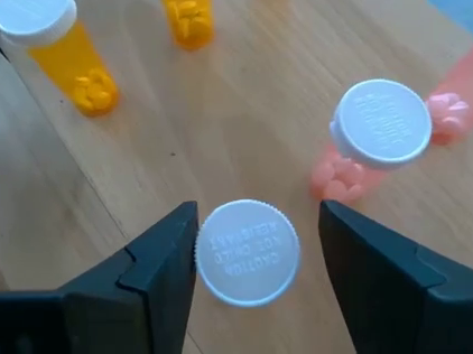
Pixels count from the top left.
Does the white-capped light pink bottle near column 247, row 252 fit in 1.3 centimeters of space side to side? (Y/N)
N.
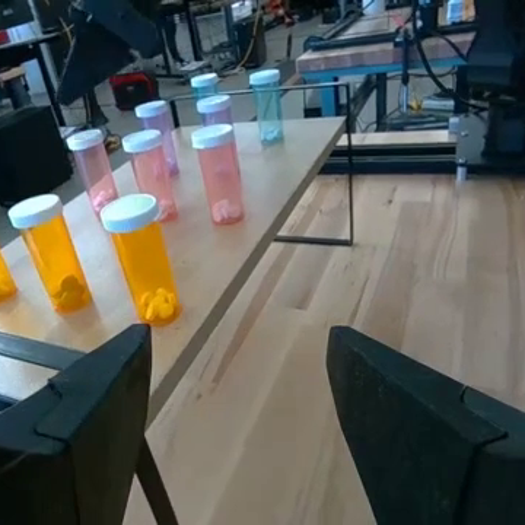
Does the orange near column 142, row 255 fit in 5 centimeters of space side to side? (Y/N)
Y.
